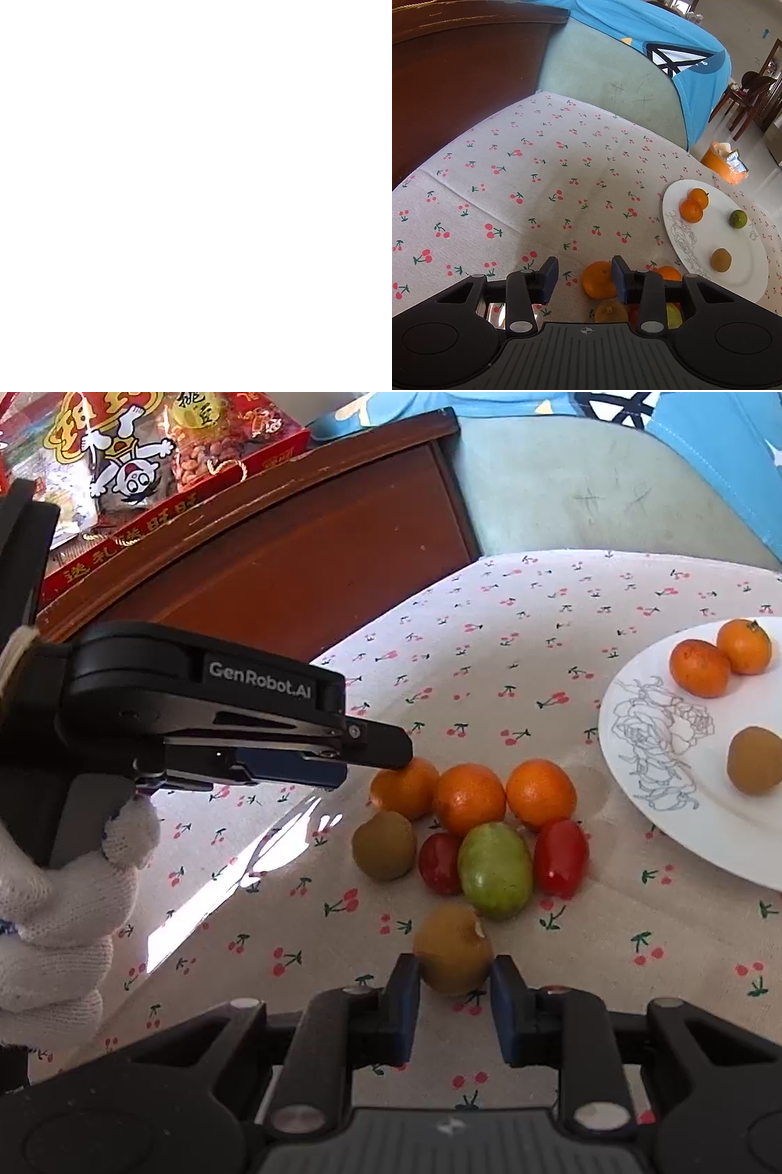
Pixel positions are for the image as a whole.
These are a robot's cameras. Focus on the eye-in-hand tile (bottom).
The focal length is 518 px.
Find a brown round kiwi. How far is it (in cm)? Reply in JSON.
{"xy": [454, 950], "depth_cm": 14.0}
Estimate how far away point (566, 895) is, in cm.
18.5
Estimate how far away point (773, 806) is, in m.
0.175
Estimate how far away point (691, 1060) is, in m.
0.065
